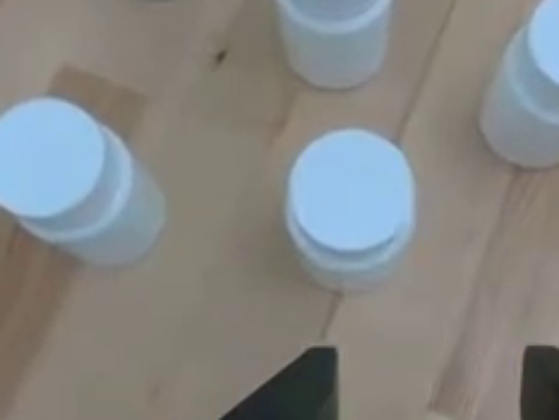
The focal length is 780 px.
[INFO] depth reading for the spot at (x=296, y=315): 28.3 centimetres
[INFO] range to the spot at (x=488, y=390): 27.1 centimetres
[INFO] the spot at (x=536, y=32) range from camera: 22.7 centimetres
